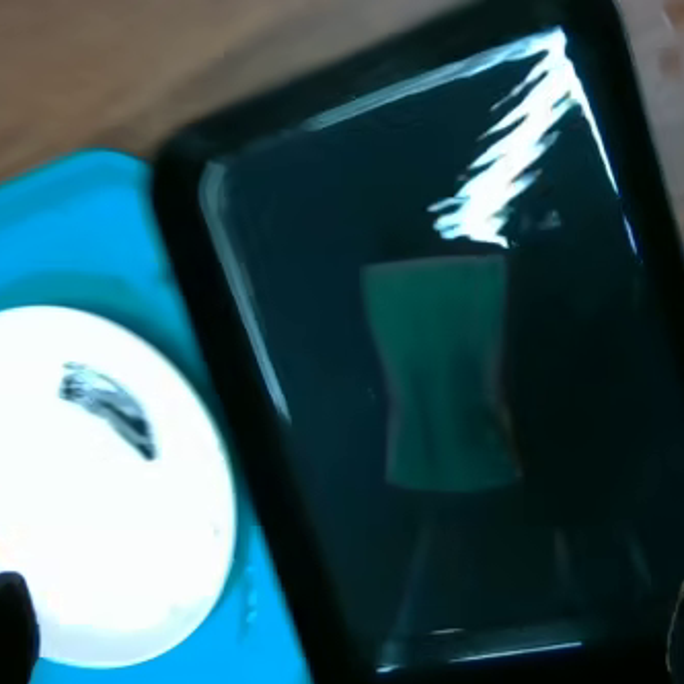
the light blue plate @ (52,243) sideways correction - Left 148 millimeters
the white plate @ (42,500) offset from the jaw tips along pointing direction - 218 millimeters
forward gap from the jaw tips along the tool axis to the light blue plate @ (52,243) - 250 millimeters
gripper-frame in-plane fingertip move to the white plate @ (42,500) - Left 164 millimeters and down 139 millimeters
